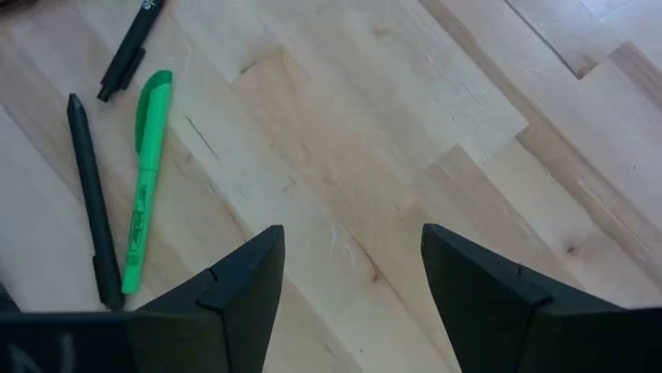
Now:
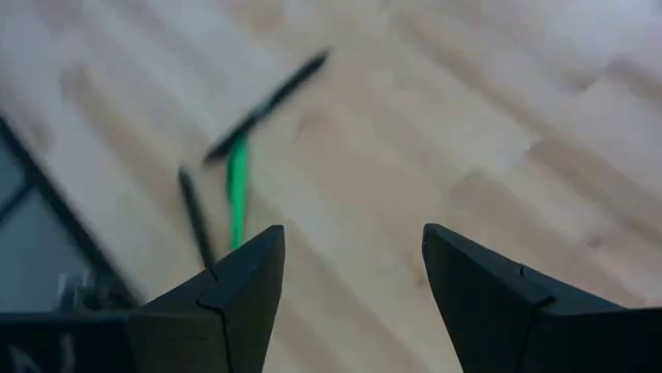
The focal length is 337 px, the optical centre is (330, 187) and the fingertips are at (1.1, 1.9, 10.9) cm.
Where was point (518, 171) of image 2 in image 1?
[502, 159]
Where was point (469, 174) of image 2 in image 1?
[446, 154]
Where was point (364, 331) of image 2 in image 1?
[300, 330]
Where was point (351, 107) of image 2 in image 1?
[315, 50]
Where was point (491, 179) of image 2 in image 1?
[471, 164]
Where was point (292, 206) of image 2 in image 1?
[223, 168]
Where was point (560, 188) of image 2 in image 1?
[544, 184]
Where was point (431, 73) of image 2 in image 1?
[418, 25]
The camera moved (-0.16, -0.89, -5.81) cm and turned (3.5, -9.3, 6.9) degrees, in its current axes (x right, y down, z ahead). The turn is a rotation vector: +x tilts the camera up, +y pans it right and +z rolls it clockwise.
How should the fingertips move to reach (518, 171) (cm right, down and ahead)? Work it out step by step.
Match in image 1: (502, 159)
Lens distortion: small
Without the rotation = (502, 159) rotated by (-3.5, 9.3, -6.9) degrees = (573, 152)
Parallax in x = 573 - 518 = 55 px
Pixels from centre = 573 - 330 = 243 px
Depth = (focal length * move right - pixels from centre * move ahead) / parallax = (337 * (-0.16) - 243 * (-5.81)) / 55 = (-53.92 - (-1411.83)) / 55 = 1357.91 / 55 = 24.7 cm
Right of the camera = (x - centre x) * depth / focal length = (518 - 330) * 24.7 / 337 = 13.8 cm
Down from the camera = (y - centre y) * depth / focal length = (171 - 187) * 24.7 / 337 = -1.2 cm
From the fingertips = (right, down, depth) - fingertips = (13.8, -1.2, 24.7) - (1.1, 1.9, 10.9) = (12.7, -3.1, 13.8) cm
Between the fingers? no
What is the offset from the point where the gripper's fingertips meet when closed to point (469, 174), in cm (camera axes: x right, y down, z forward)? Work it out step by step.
Match in image 1: (446, 154)
Lens distortion: small
Without the rotation = (446, 154) rotated by (-3.5, 9.3, -6.9) degrees = (506, 155)
Parallax in x = 506 - 469 = 37 px
Pixels from centre = 506 - 330 = 176 px
Depth = (focal length * move right - pixels from centre * move ahead) / parallax = (337 * (-0.16) - 176 * (-5.81)) / 37 = (-53.92 - (-1022.56)) / 37 = 968.64 / 37 = 26.2 cm
Right of the camera = (x - centre x) * depth / focal length = (469 - 330) * 26.2 / 337 = 10.8 cm
Down from the camera = (y - centre y) * depth / focal length = (174 - 187) * 26.2 / 337 = -1.0 cm
From the fingertips = (right, down, depth) - fingertips = (10.8, -1.0, 26.2) - (1.1, 1.9, 10.9) = (9.7, -2.9, 15.3) cm
Between the fingers? no
